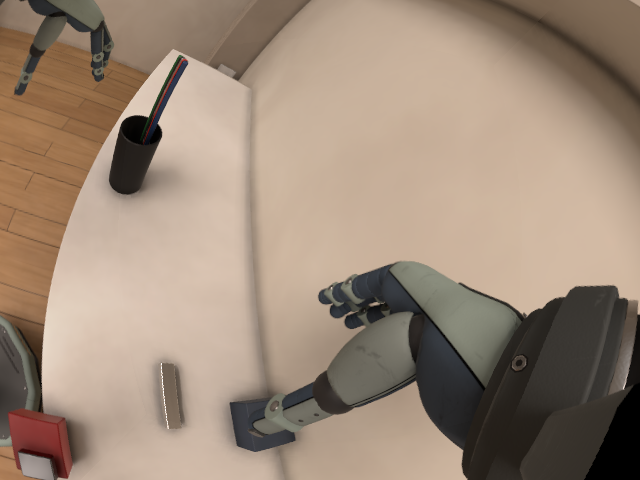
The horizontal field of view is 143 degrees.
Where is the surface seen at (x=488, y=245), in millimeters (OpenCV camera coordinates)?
(172, 6, 223)

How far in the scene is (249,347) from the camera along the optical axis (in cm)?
43.0

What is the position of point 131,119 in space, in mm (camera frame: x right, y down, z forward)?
(-309, -197, 309)

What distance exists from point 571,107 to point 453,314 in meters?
0.315

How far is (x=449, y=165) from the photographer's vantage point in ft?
0.896

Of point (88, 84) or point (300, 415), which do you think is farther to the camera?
point (88, 84)

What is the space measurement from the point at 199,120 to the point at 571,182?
0.788 metres

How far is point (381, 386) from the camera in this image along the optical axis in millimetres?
71

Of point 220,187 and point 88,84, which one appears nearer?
point 220,187

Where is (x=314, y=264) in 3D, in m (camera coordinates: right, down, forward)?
(-0.009, 0.038, 0.399)

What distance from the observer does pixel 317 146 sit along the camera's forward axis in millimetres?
471

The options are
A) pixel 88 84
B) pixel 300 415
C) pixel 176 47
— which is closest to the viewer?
pixel 300 415

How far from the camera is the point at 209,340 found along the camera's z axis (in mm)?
383

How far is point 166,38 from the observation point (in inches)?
57.58

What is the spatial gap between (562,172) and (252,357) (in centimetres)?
52.9

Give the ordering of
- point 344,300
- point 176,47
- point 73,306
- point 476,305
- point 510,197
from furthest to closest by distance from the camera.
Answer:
1. point 176,47
2. point 73,306
3. point 510,197
4. point 344,300
5. point 476,305

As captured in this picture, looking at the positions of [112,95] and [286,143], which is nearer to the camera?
[286,143]

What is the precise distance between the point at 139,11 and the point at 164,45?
0.439m

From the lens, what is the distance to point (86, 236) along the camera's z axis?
0.292 meters

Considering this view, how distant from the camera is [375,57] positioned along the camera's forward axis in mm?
416

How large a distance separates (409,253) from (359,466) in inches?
11.49

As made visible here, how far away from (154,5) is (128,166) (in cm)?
225.0

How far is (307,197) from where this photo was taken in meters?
0.453
